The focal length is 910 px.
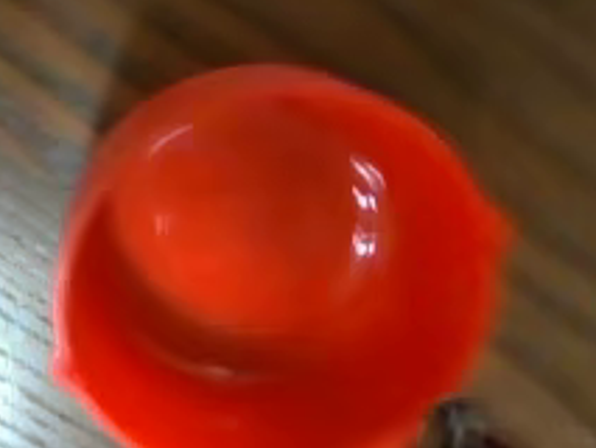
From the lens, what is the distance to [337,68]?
0.17 metres

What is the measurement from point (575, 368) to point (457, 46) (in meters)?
0.07

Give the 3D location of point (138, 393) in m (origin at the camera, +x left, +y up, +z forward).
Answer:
(0.027, -0.029, 0.155)

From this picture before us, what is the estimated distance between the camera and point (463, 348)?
153mm

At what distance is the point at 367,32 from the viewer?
0.17m

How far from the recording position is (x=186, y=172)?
160mm

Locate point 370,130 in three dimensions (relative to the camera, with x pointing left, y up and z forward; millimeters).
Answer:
(-10, 15, 146)

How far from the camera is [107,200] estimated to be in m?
0.16

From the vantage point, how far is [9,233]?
15.9 cm

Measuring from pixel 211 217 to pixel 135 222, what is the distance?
1.4 cm

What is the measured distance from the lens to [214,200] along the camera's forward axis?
0.535 ft

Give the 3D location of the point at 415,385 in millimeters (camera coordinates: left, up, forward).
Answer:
(-17, -26, 157)

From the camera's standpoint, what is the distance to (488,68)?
17.1 cm

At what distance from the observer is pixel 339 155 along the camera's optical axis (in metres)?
0.16
